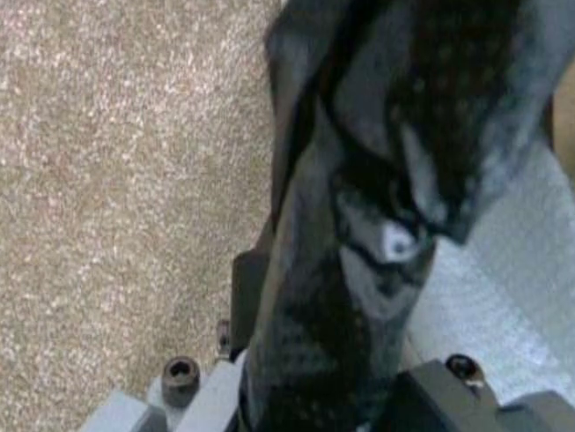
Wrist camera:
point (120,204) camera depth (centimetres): 23.9
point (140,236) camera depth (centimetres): 24.7
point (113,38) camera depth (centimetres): 22.7
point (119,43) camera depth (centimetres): 22.9
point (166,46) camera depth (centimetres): 24.3
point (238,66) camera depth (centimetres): 26.9
